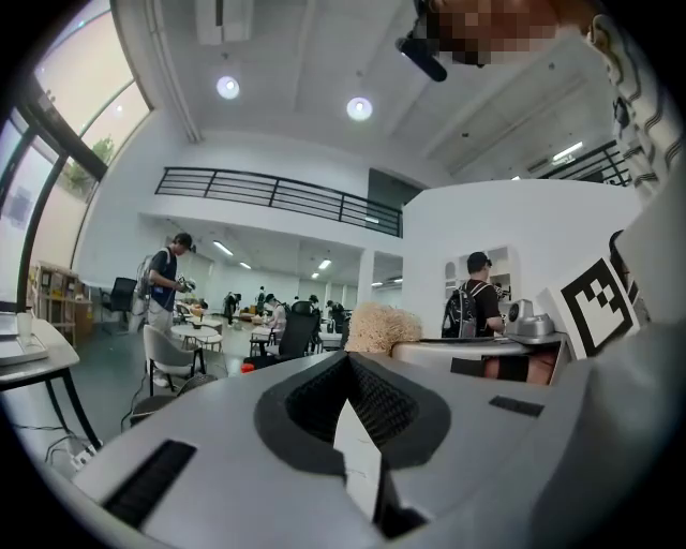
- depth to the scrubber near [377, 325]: 0.139 m
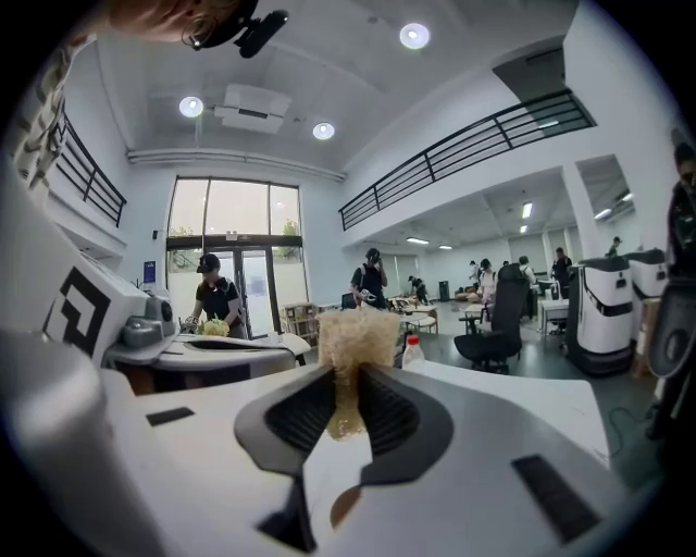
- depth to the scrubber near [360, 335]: 0.102 m
